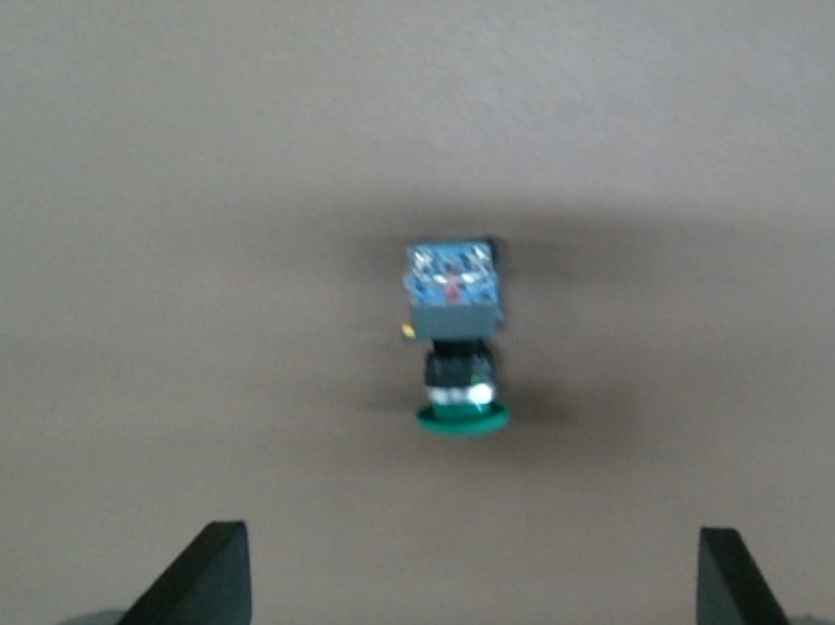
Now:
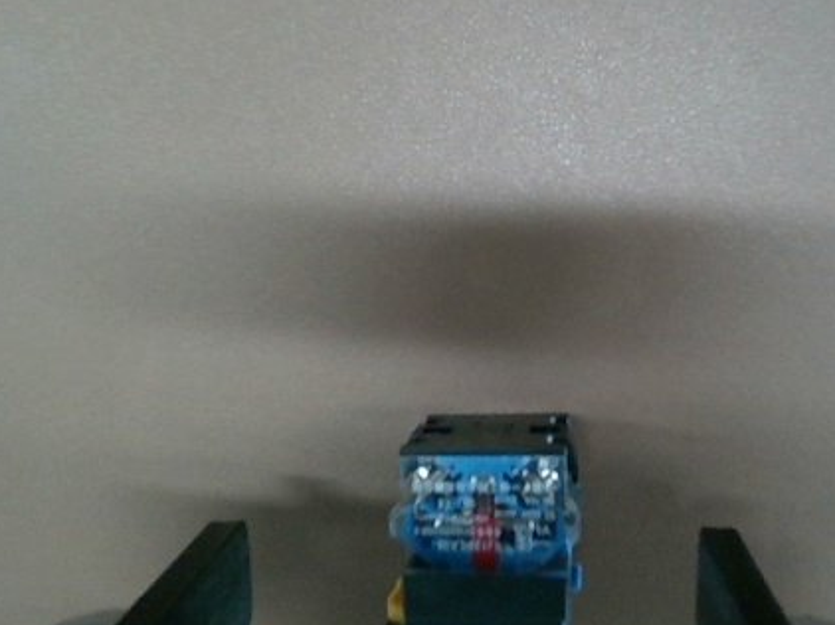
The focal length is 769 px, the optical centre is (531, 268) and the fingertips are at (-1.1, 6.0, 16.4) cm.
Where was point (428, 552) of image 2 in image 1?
[423, 295]
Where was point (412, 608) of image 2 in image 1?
[416, 318]
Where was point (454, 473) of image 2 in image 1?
[435, 255]
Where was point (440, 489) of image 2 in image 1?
[428, 263]
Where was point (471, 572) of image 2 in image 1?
[445, 304]
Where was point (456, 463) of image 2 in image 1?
[436, 250]
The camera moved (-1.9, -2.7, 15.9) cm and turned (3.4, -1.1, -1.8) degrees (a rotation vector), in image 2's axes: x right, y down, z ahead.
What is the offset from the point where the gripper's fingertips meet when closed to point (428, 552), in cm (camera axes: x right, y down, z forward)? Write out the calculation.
In image 1: (423, 295)
Lens distortion: small
Without the rotation = (423, 295) rotated by (-3.4, 1.1, 1.8) degrees = (436, 338)
Shift in y = 338 - 552 = -214 px
Pixels from centre = 338 - 268 = 70 px
Depth = (focal length * move down - pixels from centre * move ahead) / shift = (769 * (-2.7) - 70 * 15.9) / (-214) = (-2076.3 - 1113) / (-214) = -3189.3 / (-214) = 14.9 cm
Right of the camera = (x - centre x) * depth / focal length = (428 - 531) * 14.9 / 769 = -2.0 cm
Down from the camera = (y - centre y) * depth / focal length = (552 - 268) * 14.9 / 769 = 5.5 cm
Offset = (right, down, depth) - fingertips = (-2.0, 5.5, 14.9) - (-1.1, 6.0, 16.4) = (-0.9, -0.5, -1.5) cm
If I closed now, would that point be between the fingertips? yes
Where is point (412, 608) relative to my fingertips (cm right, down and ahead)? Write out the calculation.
In image 1: (416, 318)
Lens distortion: small
Without the rotation = (416, 318) rotated by (-3.4, 1.1, 1.8) degrees = (428, 360)
Shift in y = 360 - 608 = -248 px
Pixels from centre = 360 - 268 = 92 px
Depth = (focal length * move down - pixels from centre * move ahead) / shift = (769 * (-2.7) - 92 * 15.9) / (-248) = (-2076.3 - 1462.8) / (-248) = -3539.1 / (-248) = 14.3 cm
Right of the camera = (x - centre x) * depth / focal length = (412 - 531) * 14.3 / 769 = -2.2 cm
Down from the camera = (y - centre y) * depth / focal length = (608 - 268) * 14.3 / 769 = 6.3 cm
Offset = (right, down, depth) - fingertips = (-2.2, 6.3, 14.3) - (-1.1, 6.0, 16.4) = (-1.1, 0.3, -2.1) cm
If I closed now, would that point be between the fingertips? yes
